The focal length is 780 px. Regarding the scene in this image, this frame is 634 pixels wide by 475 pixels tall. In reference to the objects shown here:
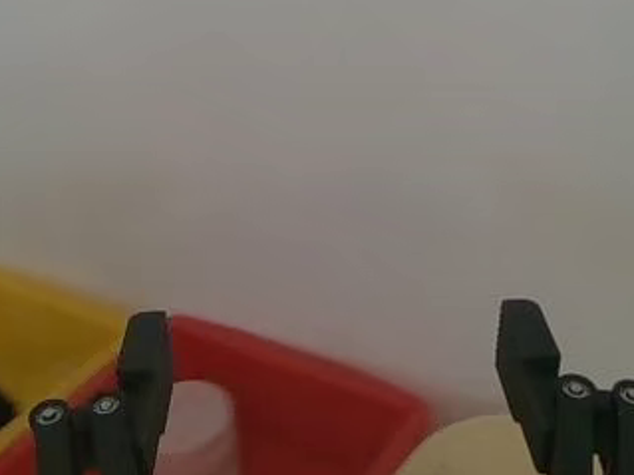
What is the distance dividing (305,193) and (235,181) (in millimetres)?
43

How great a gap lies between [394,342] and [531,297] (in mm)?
87

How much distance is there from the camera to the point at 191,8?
1.277ft

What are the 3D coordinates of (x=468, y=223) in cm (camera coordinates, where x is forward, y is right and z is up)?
(37.8, 7.2, 0.7)

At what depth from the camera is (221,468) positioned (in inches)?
15.55

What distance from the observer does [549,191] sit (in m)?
0.350

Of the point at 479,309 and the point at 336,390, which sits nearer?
the point at 479,309

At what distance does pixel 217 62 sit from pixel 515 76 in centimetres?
15.5

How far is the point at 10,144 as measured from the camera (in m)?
0.506

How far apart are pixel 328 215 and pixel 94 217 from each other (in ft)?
0.567

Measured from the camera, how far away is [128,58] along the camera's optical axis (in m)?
0.426

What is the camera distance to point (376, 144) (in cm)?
38.0

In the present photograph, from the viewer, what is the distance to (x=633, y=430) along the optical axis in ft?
0.480

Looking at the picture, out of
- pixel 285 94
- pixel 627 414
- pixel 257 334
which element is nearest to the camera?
pixel 627 414

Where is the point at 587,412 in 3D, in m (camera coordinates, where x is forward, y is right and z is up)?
(0.150, 0.050, -0.032)

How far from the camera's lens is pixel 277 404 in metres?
0.465

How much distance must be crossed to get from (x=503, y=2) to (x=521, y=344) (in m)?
0.197

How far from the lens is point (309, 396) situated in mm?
448

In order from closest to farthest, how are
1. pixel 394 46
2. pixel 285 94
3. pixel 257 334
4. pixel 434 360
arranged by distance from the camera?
pixel 394 46 → pixel 285 94 → pixel 434 360 → pixel 257 334

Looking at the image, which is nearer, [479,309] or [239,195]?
[479,309]

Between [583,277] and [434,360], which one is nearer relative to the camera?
[583,277]

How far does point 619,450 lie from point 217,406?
0.281 m

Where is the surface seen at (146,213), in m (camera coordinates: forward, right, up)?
(0.479, -0.105, 0.015)
